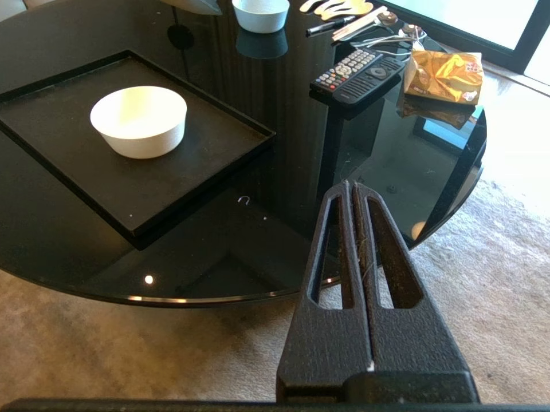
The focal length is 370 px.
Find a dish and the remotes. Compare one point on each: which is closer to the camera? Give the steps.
Dish: at (139, 120), depth: about 55.4 cm
Remotes: at (359, 74), depth: about 69.4 cm
Depths: 55.4 < 69.4
Answer: dish
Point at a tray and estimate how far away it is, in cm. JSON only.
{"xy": [97, 183], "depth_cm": 47.6}
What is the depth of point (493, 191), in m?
1.208
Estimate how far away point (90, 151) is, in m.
0.512
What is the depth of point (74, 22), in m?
0.758
